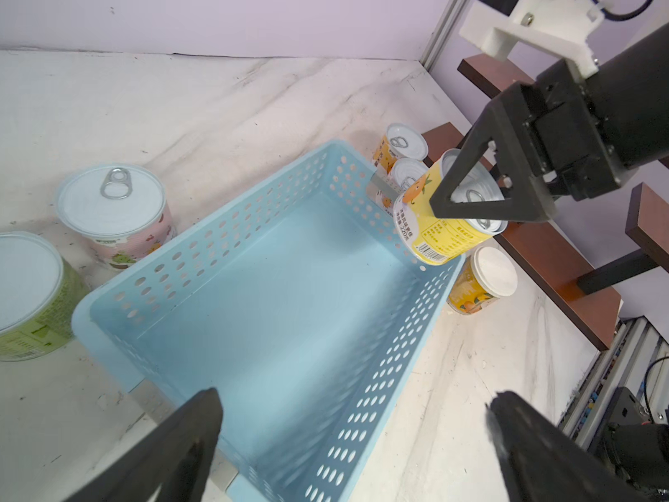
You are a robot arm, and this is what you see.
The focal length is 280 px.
Aligning the claw with the pink can at (111, 199) in the gripper's frame takes 212 mm left and 13 mm up.
Compared with the fingertips, the green can at (24, 288) sits off to the side by 229 mm left.
Looking down the gripper's axis, the fingertips are behind the basket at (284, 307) by 186 mm.
The approach-axis offset between the TCP and the green can at (24, 288) is 98 mm.
